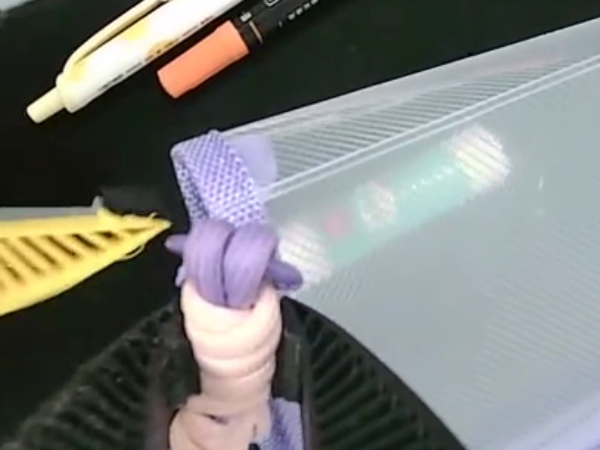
Input: In the actual world, point (575,229) is how far from point (341,151)? Use cm.
Output: Straight line: 8.3 centimetres.
Input: What's the as-the-crow-flies distance from point (441,388) to point (276,111)? Use cm.
Output: 10.5 centimetres
Input: what is distance of point (341,151) to the camera
Use cm.
Output: I'd say 20.6 centimetres.
Input: Please report the distance between the lens and point (441,388). Use cm.
Output: Close to 22.2 centimetres.
Input: Tell me the distance from the viewpoint to point (336,269). Use cm.
Output: Point (336,269) sits about 20.8 centimetres away.
Input: Along the viewing direction, how far away is point (410,89)? Use cm.
Output: Around 20.8 centimetres.
